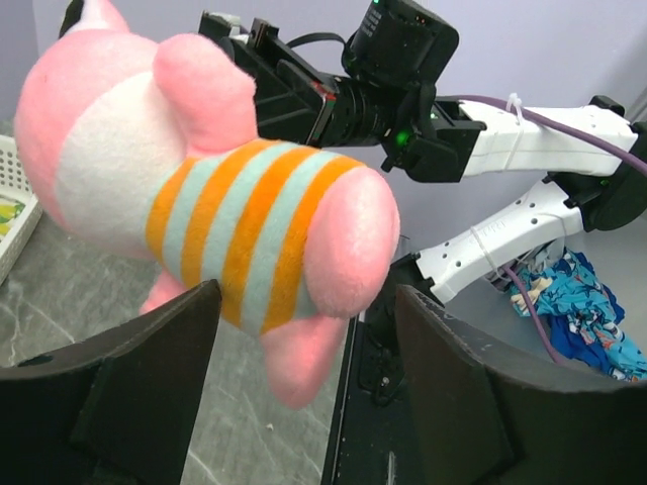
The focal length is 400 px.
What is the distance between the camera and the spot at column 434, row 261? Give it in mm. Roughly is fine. Looking through the camera, the spot at column 434, row 261 is about 515 mm away.
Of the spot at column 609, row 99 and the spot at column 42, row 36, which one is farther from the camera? For the spot at column 42, row 36 versus the spot at column 609, row 99, the deeper object is the spot at column 42, row 36.
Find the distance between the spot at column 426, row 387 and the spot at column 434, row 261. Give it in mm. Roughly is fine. Measured in 3D, the distance from the spot at column 426, row 387 to the spot at column 434, row 261 is 432 mm.
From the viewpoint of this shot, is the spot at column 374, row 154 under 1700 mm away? Yep.
